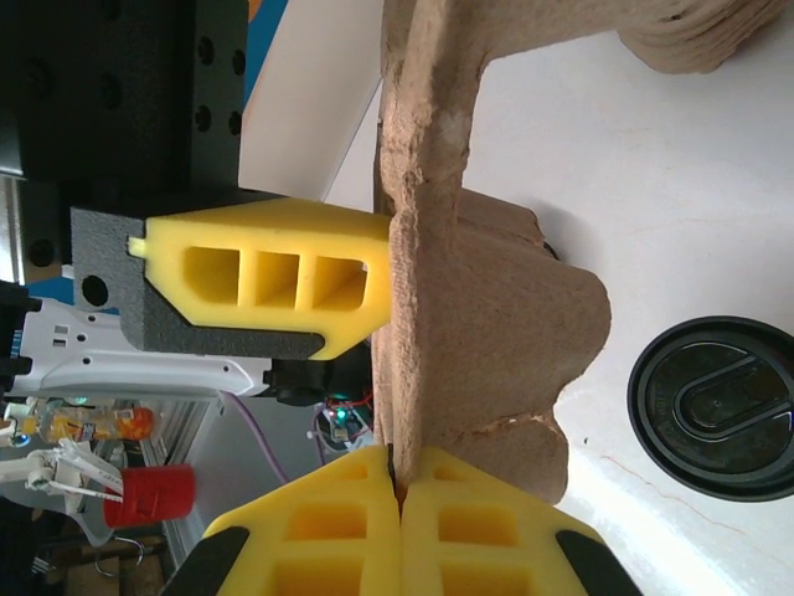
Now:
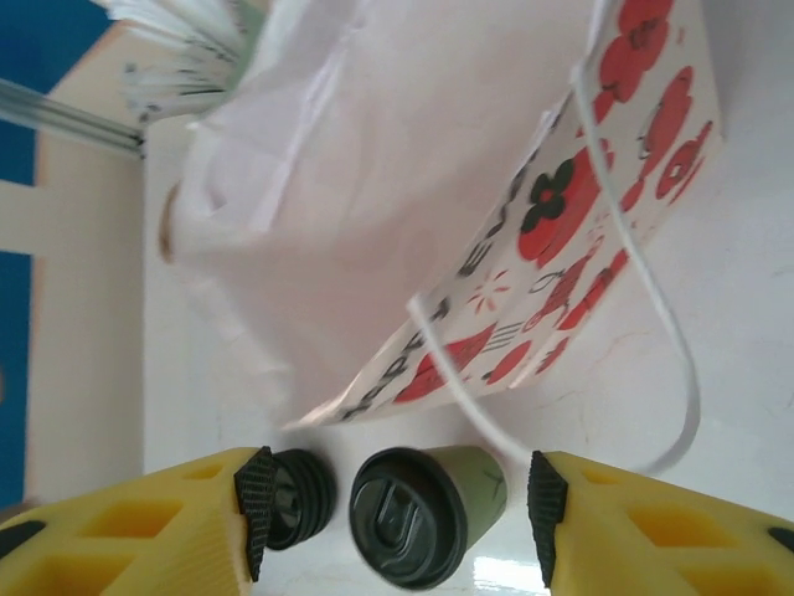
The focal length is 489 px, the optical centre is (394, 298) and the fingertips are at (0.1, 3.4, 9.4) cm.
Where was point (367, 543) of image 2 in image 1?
[659, 403]
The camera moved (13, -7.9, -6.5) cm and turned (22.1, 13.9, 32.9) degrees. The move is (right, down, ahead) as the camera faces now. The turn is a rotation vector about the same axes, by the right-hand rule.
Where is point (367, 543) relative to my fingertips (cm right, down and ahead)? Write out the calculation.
Match in image 1: (659, 403)
Lens distortion: small
Corrected for the turn = (659, 403) rotated by (-22.1, -13.9, -32.9) degrees = (609, 454)
Disparity in x = 609 − 367 = 242 px
Pixels from centre = 609 − 394 = 215 px
Depth = (focal length × move right − pixels from centre × move ahead) ÷ disparity = (489 × 13 − 215 × (-6.5)) ÷ 242 = (6357 − (-1397.5)) ÷ 242 = 7754.5 ÷ 242 = 32.0 cm
Right of the camera = (x − centre x) × depth ÷ focal length = (367 − 394) × 32.0 ÷ 489 = -1.8 cm
Down from the camera = (y − centre y) × depth ÷ focal length = (543 − 298) × 32.0 ÷ 489 = 16.0 cm
From the fingertips = (right, down, depth) − fingertips = (-1.8, 16.0, 32.0) − (0.1, 3.4, 9.4) = (-1.9, 12.6, 22.6) cm
Would the fingertips close on that exact spot? no
